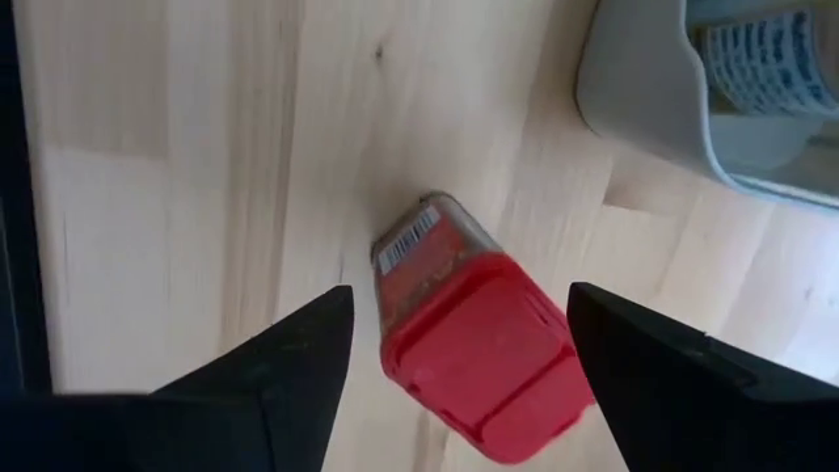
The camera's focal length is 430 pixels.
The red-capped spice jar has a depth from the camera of 11.7 centimeters.
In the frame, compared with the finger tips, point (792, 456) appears lower.
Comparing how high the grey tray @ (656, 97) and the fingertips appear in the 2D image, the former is higher.
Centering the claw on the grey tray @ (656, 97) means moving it 5.9 centimeters to the right and 5.0 centimeters up.
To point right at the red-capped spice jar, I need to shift 0.5 centimeters to the right and 1.3 centimeters down.
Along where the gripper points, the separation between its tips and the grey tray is 3.4 centimeters.
